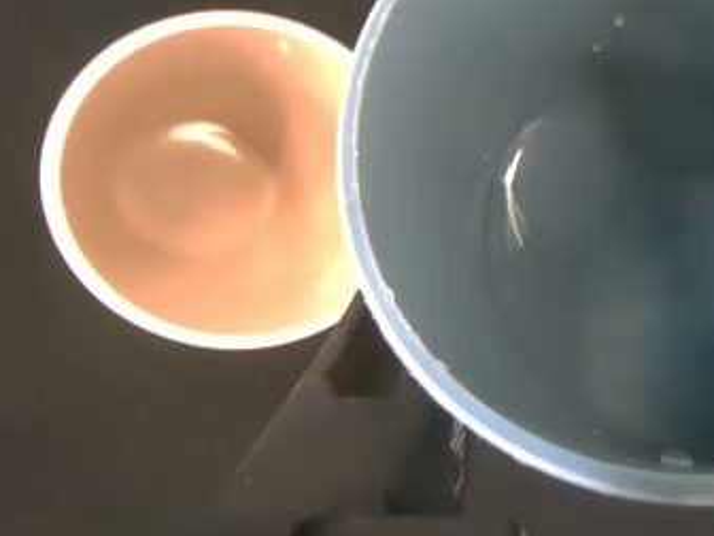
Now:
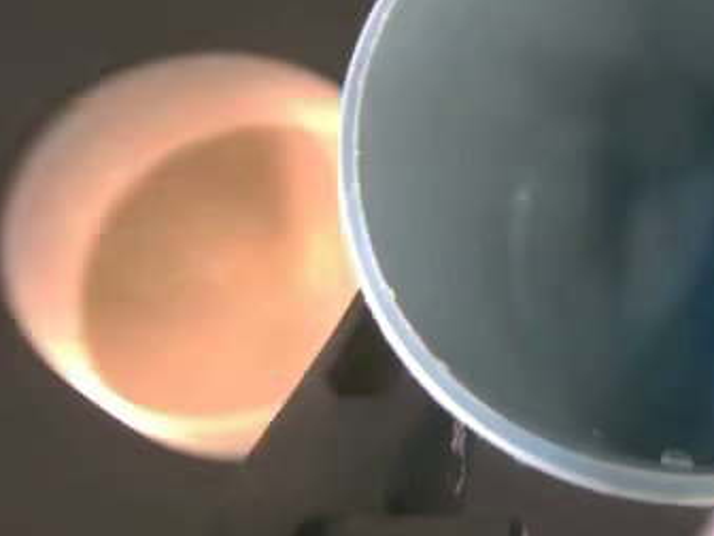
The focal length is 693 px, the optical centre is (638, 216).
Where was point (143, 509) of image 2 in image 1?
[190, 459]
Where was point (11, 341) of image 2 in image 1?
[56, 302]
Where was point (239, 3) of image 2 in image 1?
out of view
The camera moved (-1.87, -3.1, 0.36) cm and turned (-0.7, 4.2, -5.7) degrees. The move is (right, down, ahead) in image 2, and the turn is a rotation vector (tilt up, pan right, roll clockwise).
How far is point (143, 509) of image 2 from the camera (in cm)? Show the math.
In image 1: (190, 459)
Lens distortion: too large to triangulate
Depth ≈ 22.4 cm
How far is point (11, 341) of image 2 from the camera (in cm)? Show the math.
In image 1: (56, 302)
Lens distortion: too large to triangulate
Depth ≈ 19.9 cm
